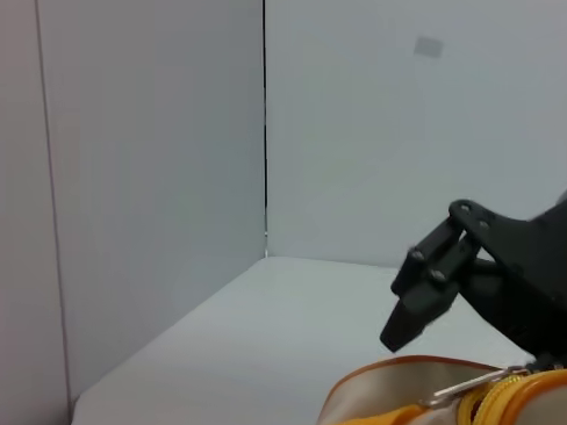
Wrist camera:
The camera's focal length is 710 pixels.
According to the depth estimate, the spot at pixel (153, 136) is 62.6 centimeters from the camera.
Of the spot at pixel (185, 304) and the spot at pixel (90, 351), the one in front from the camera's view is the spot at pixel (90, 351).
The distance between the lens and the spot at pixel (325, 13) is 80.5 centimeters.
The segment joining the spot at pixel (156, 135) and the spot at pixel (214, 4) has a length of 17.0 centimeters.
